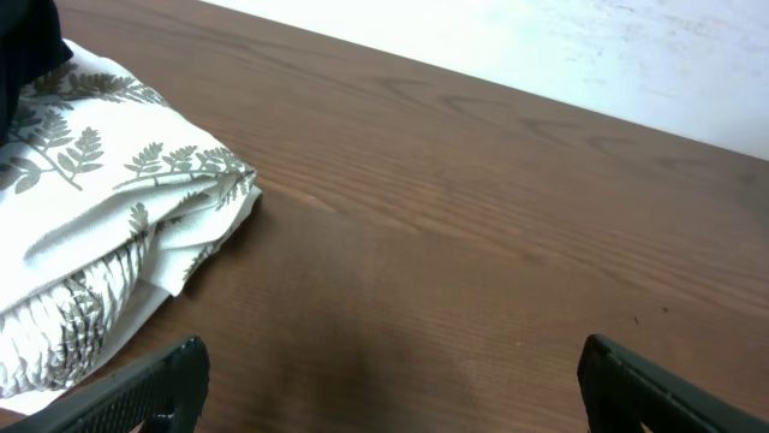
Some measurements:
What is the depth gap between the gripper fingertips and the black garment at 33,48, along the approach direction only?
10.0 cm
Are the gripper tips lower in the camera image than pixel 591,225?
Yes
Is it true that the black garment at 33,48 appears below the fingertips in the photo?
No
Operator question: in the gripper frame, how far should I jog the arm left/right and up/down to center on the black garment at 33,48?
Left 14.3 cm, up 6.4 cm
